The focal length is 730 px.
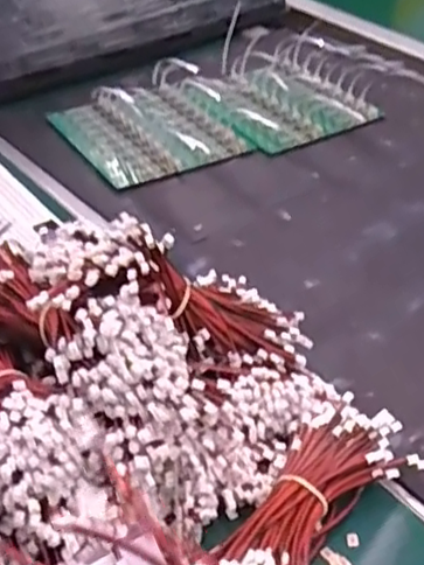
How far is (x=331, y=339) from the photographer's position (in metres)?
0.579

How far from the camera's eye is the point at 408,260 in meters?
0.663

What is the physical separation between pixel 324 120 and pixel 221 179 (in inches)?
6.16

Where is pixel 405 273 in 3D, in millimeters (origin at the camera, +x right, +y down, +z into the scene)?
(174, -8, 648)

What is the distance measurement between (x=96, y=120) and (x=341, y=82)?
291mm

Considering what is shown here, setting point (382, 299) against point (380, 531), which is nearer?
point (380, 531)

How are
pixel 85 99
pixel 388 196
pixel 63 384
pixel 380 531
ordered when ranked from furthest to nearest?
pixel 85 99, pixel 388 196, pixel 380 531, pixel 63 384

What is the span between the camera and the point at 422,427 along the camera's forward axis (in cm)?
51.1

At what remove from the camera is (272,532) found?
41.1 cm

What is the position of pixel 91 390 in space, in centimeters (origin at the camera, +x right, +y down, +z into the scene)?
(-6.5, 5.9, 39.7)

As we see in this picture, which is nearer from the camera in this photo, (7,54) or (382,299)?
(382,299)

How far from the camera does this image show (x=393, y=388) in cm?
54.2

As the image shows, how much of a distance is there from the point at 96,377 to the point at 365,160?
498 millimetres

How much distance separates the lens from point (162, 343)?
1.403ft

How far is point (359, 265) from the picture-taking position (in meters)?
0.654

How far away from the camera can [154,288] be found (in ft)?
1.453

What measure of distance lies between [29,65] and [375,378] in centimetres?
61.2

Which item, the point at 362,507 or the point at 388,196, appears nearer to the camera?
the point at 362,507

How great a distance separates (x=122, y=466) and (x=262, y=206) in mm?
384

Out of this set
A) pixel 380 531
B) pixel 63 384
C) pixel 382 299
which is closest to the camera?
pixel 63 384

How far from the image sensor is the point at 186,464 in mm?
436

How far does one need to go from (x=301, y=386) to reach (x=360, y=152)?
1.295ft

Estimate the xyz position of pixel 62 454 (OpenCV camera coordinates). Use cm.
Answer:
(-8.3, 9.6, 40.5)
